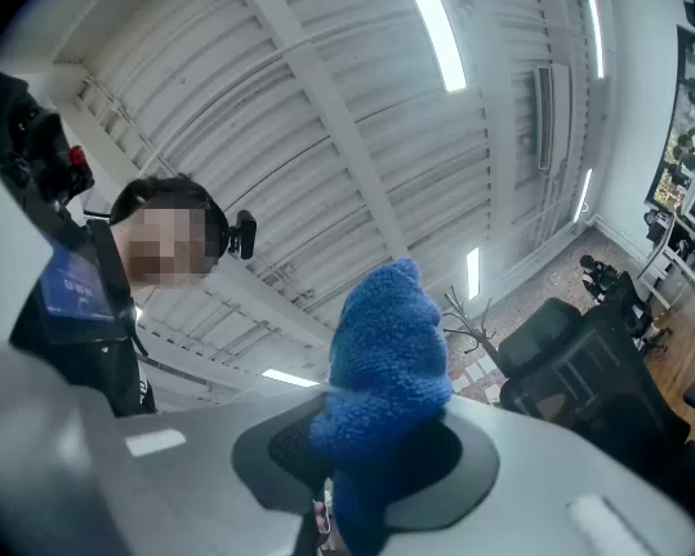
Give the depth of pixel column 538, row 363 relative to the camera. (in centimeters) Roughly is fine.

46 cm

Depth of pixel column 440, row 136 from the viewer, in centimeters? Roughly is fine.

153 cm

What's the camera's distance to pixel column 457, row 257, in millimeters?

2686 mm

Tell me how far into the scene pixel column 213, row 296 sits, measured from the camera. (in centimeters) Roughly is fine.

201 cm

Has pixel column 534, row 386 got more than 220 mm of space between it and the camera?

Yes

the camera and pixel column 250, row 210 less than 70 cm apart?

No

